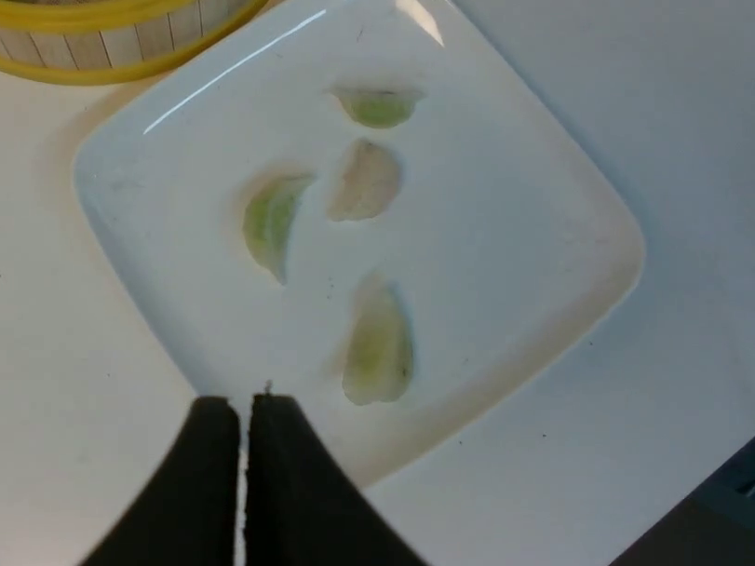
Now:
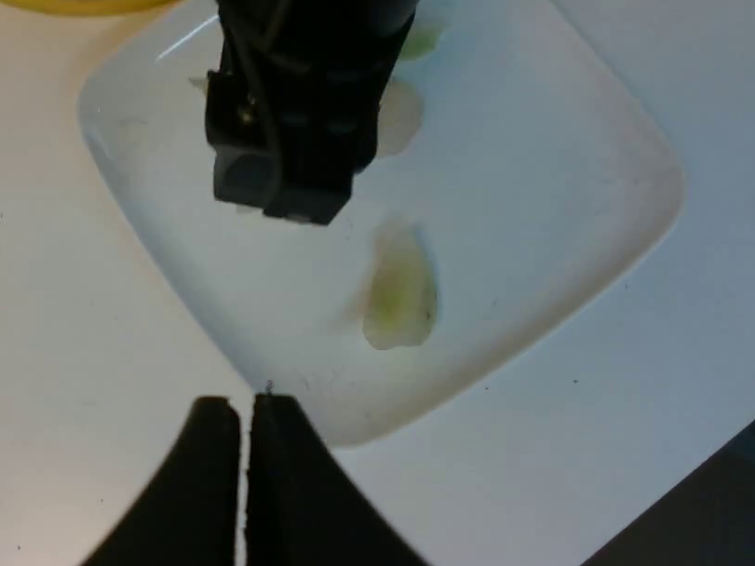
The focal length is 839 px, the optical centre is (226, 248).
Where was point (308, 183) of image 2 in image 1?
moved
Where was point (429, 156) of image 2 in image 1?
[406, 219]
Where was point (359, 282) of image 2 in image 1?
[341, 338]
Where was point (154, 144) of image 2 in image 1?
[146, 207]
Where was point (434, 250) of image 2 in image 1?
[411, 308]
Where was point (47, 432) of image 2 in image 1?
[42, 483]
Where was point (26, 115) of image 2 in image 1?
[25, 179]
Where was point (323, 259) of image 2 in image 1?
[306, 316]
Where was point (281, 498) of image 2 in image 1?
on the gripper
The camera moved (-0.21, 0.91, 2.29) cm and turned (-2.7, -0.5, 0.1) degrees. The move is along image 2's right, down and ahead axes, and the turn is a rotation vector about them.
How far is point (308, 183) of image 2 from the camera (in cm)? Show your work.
Match in image 1: it moved, so can't triangulate
Depth: about 23.1 cm
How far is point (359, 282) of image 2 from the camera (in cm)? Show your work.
Match in image 1: (341, 338)
Lens distortion: small
With the camera's turn undone = (341, 338) rotated by (2.7, 0.5, -0.1) degrees = (348, 298)
Shift in y = 298 - 282 = 16 px
Pixels from centre = 298 - 248 = 50 px
Depth = (focal length * move down - pixels from centre * move ahead) / shift = (839 * 0.91 - 50 * 2.29) / 16 = (763.49 - 114.5) / 16 = 648.99 / 16 = 40.6 cm
